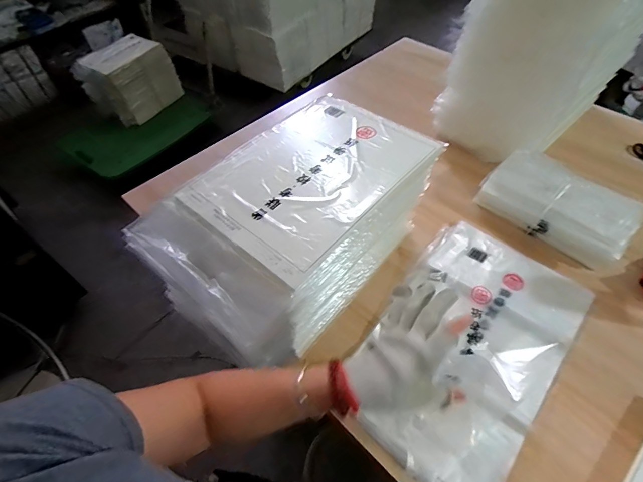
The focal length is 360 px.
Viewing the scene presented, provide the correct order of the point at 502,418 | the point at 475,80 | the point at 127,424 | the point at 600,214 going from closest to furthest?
the point at 127,424, the point at 502,418, the point at 600,214, the point at 475,80

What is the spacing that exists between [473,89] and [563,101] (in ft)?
0.657

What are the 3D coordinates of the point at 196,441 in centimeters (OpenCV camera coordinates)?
(-13.5, 21.6, 38.5)

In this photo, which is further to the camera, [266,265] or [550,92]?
[550,92]

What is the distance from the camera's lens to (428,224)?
3.000 ft

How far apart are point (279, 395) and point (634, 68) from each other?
277.9cm

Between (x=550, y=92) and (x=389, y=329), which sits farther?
(x=550, y=92)

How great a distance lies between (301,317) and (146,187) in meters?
0.646

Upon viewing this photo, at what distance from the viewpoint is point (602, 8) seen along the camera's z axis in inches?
25.30

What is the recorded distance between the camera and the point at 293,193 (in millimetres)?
562

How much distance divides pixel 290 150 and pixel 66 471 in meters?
0.517

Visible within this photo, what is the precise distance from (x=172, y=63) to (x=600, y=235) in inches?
104.91

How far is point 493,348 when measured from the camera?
2.133 ft

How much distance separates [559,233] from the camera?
2.469 ft

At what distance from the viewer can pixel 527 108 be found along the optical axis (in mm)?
832

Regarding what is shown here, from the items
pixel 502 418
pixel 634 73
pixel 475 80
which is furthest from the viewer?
pixel 634 73

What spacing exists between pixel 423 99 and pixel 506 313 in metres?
1.065

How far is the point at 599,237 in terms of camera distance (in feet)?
2.352

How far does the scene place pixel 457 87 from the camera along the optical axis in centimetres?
91.3

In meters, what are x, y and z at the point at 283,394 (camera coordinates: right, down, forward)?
(-0.043, 0.173, 0.404)

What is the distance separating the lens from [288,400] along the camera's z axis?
40.4cm

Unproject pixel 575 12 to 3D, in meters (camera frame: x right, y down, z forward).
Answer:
(0.479, -0.432, 0.674)

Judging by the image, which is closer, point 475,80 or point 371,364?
point 371,364
